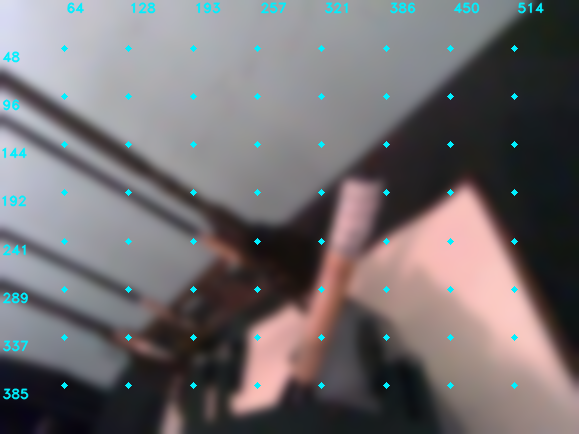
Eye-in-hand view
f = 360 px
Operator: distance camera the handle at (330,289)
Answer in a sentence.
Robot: In camera coordinates, the handle at (330,289) has a depth of 15.7 cm.
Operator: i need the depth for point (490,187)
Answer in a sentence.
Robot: From the viewpoint of this photo, point (490,187) is 24.7 cm away.
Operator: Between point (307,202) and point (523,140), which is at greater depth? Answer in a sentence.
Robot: Between point (307,202) and point (523,140), the more distant from the lens is point (307,202).
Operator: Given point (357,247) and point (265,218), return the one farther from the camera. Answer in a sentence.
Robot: Comparing point (357,247) with point (265,218), the object at greater depth is point (265,218).
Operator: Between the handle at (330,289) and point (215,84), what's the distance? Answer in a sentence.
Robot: The 3D distance between the handle at (330,289) and point (215,84) comes to 30.7 cm.
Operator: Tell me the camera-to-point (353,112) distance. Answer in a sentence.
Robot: From the viewpoint of this photo, point (353,112) is 39.7 cm away.
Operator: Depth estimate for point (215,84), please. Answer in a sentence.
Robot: The z-distance from the camera to point (215,84) is 38.8 cm.
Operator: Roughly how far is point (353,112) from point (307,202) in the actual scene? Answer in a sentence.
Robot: A straight line from point (353,112) to point (307,202) would be 14.2 cm long.
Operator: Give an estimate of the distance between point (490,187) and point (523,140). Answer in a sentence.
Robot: The distance from point (490,187) to point (523,140) is 4.0 cm.
